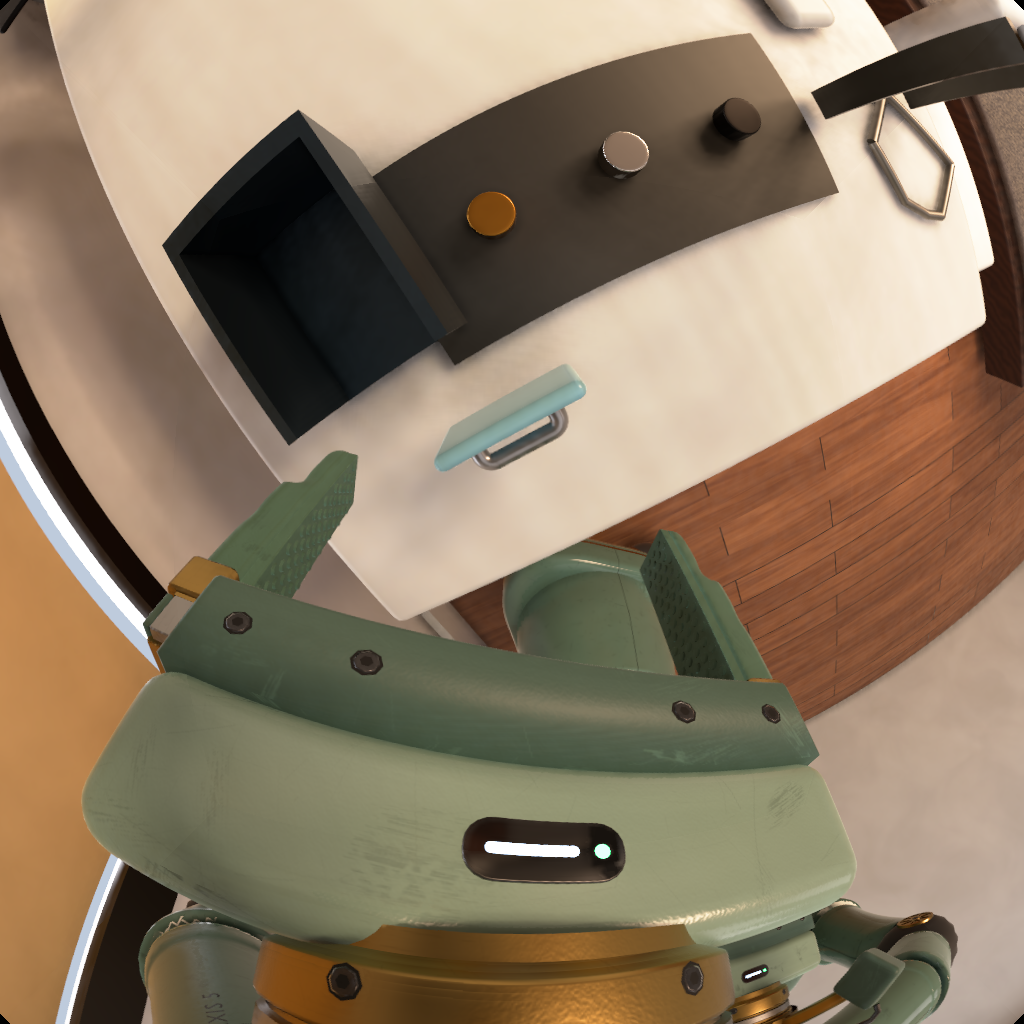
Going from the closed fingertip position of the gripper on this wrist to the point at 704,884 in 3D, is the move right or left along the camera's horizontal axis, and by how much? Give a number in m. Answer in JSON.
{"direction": "right", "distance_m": 0.025}

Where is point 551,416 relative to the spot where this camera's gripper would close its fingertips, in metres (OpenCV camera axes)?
(0.022, -0.051, 0.070)

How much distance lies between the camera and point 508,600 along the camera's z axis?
1.00 meters

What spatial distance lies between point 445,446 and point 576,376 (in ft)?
0.26

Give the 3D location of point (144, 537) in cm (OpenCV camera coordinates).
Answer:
(-60.0, 4.2, 52.6)

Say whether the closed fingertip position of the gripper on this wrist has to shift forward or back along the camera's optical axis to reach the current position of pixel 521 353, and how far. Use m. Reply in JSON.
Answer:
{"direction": "forward", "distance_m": 0.119}

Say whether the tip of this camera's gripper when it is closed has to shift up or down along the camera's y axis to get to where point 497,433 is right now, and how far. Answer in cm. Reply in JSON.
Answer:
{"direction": "up", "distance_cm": 4.0}

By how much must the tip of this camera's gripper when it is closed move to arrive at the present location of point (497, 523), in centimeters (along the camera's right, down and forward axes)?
(-1.0, 0.7, 18.0)

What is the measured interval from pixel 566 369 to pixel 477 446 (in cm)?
6.8

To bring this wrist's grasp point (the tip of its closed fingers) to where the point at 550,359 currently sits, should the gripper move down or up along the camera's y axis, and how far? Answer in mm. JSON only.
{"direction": "up", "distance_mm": 102}

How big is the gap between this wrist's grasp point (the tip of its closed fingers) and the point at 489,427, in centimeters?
7.4

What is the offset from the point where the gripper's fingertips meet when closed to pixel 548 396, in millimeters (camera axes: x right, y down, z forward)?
(19, -57, 51)

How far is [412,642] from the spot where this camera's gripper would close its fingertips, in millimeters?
94

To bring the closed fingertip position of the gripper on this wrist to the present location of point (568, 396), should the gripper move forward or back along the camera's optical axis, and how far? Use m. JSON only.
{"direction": "forward", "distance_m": 0.048}

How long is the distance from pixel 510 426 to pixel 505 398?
46mm

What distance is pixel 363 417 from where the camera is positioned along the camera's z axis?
0.960 feet

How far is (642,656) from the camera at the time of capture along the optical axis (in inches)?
30.06

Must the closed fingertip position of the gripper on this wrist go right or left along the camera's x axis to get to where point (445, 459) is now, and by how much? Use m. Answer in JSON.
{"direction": "left", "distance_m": 0.033}

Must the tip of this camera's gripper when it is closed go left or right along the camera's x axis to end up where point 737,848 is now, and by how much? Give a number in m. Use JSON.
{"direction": "right", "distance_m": 0.031}

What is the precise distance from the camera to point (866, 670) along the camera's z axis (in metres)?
1.61
